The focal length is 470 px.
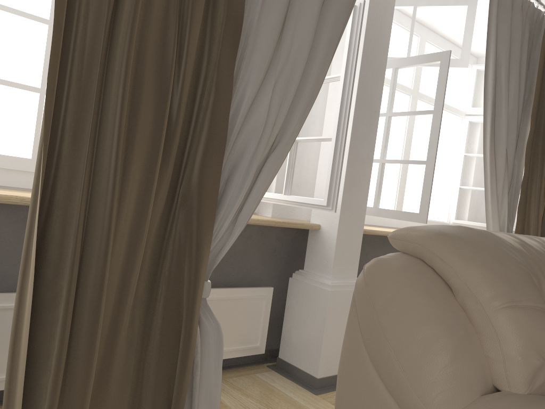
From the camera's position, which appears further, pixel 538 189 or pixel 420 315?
pixel 538 189

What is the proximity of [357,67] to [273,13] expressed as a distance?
95cm

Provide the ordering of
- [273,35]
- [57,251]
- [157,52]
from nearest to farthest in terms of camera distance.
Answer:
[57,251]
[157,52]
[273,35]

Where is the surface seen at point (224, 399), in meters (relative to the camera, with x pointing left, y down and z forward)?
(0.21, 0.86, 2.08)

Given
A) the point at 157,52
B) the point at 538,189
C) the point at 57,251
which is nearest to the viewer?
the point at 57,251

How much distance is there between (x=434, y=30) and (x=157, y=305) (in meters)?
3.07

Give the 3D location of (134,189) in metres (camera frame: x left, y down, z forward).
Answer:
(0.36, -0.04, 1.23)

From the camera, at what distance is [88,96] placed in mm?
1128

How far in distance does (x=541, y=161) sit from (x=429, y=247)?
1810mm

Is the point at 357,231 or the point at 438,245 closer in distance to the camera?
the point at 438,245

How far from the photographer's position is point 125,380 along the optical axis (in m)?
1.32

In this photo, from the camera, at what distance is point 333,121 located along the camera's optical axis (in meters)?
2.46

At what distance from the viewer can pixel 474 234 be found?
133 centimetres

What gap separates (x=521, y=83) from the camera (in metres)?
2.69

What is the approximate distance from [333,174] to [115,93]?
1.11m

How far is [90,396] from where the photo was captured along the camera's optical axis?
1162 mm

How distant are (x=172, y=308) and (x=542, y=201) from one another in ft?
7.41

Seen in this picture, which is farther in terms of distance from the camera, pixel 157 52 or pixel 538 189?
pixel 538 189

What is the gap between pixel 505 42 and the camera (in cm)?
251

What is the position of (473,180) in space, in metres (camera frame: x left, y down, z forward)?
(-1.67, -0.20, 3.90)

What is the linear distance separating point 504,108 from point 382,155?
2.26 ft

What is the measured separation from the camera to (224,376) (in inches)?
91.8

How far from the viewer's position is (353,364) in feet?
4.19
